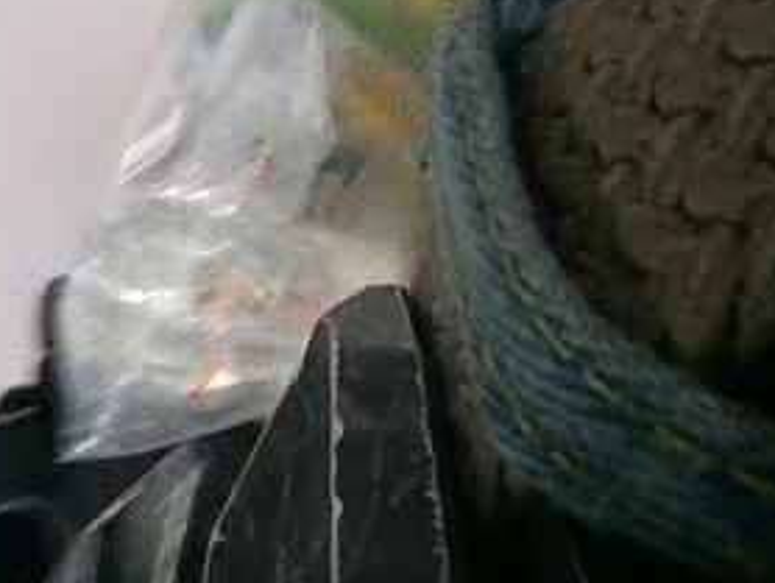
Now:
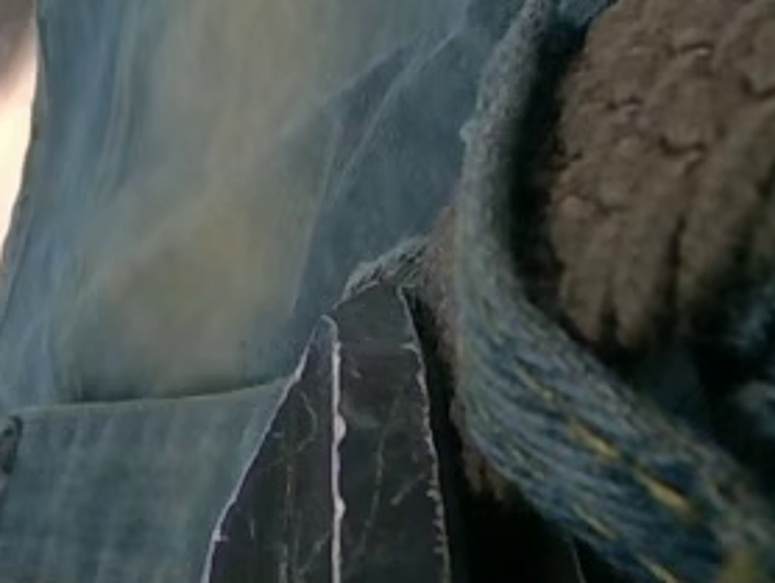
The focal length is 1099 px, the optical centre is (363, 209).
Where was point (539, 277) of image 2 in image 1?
on the gripper
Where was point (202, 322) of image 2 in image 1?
hidden
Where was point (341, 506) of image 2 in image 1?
on the gripper
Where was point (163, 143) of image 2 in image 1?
hidden
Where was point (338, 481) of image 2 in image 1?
on the gripper
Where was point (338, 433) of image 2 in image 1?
on the gripper
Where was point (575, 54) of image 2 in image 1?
on the gripper
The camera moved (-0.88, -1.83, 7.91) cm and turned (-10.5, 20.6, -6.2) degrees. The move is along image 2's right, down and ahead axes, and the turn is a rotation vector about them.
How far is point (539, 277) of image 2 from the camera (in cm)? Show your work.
In image 1: it moves with the camera, so can't triangulate
Depth by eye ≈ 6.6 cm
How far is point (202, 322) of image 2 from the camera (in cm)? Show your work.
In image 1: hidden, so can't triangulate
Depth by eye ≈ 21.1 cm
